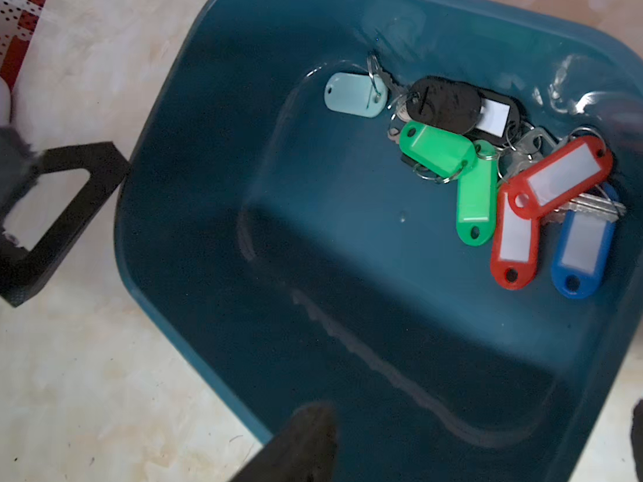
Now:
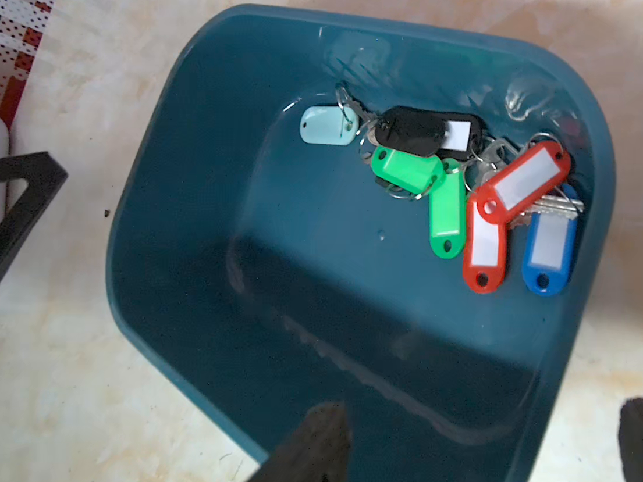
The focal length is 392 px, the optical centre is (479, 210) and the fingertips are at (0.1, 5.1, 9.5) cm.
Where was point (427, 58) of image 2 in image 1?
[467, 34]
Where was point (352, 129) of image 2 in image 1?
[381, 101]
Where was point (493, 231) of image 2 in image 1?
[524, 225]
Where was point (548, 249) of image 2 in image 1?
[581, 251]
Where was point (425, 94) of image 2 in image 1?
[463, 72]
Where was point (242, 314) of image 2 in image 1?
[251, 285]
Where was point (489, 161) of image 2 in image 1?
[524, 151]
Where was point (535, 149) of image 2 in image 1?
[575, 143]
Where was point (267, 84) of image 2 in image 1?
[292, 46]
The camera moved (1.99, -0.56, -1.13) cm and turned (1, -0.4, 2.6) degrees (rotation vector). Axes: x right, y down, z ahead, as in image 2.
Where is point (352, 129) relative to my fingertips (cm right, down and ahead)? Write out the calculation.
In image 1: (381, 101)
Lens distortion: small
With the camera's turn undone = (381, 101) rotated by (-1, 0.4, -2.6) degrees = (380, 113)
Disparity in x = 380 - 352 = 28 px
Pixels from centre = 380 - 479 = -99 px
Depth = (focal length * move right - pixels from centre * move ahead) / disparity = (392 * 1.99 - (-99) * (-1.13)) / 28 = (780.08 - 111.87) / 28 = 668.21 / 28 = 23.9 cm
Right of the camera ~ -7.8 cm
Down from the camera ~ -4.6 cm
Offset = (right, down, depth) - fingertips = (-7.8, -4.6, 23.9) - (0.1, 5.1, 9.5) = (-7.9, -9.7, 14.4) cm
Between the fingers? no
